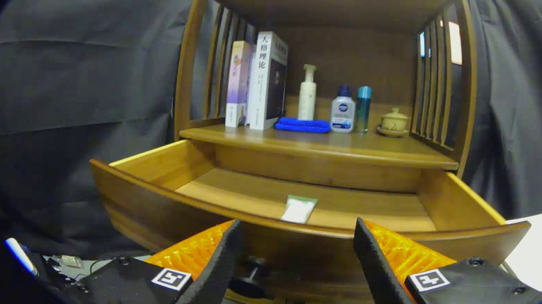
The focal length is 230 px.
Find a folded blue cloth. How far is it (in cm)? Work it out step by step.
Location: (303, 125)
Edges: (275, 123), (331, 128)
Size in the image = sqrt((331 - 275)^2 + (128 - 123)^2) = 56 px
Physical size ≈ 13.5 cm
Depth = focal length * physical size / size in the image = 230 * 13.5 / 56 = 55.4 cm
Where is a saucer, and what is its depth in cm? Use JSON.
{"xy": [393, 133], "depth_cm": 56.9}
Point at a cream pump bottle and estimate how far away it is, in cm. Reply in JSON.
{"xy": [308, 92], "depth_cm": 59.9}
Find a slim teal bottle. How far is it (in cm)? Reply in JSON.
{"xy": [363, 108], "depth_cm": 58.5}
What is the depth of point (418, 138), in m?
0.56
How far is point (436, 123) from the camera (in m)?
0.45
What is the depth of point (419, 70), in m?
0.60
